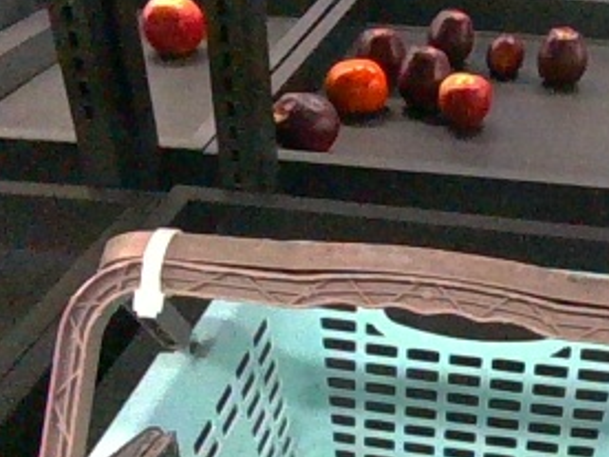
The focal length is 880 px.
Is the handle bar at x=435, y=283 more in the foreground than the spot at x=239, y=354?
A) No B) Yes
B
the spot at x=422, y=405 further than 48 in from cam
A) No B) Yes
A
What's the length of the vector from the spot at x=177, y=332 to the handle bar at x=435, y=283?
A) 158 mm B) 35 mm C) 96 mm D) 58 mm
A
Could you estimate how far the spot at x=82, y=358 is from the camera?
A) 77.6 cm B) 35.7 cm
B
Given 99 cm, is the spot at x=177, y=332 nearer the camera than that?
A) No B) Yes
B
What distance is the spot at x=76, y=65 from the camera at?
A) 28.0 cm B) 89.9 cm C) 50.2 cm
B
